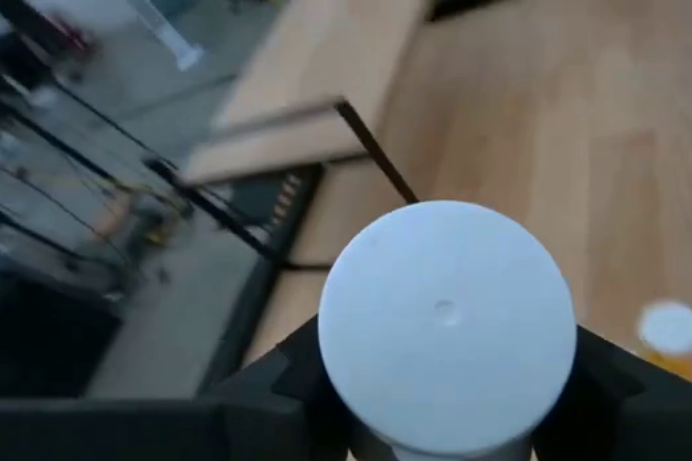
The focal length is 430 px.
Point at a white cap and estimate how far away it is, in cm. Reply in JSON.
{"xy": [671, 323], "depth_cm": 20.5}
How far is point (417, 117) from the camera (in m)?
0.497
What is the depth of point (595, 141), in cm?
35.9
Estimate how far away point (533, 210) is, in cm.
35.2
